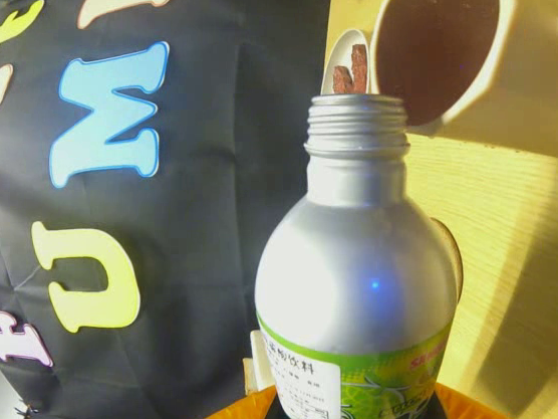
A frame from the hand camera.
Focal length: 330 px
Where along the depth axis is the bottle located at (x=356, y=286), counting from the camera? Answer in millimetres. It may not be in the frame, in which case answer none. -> 73
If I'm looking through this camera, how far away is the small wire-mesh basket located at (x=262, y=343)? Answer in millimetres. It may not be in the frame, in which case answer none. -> none
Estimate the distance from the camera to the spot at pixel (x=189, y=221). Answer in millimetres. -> 671
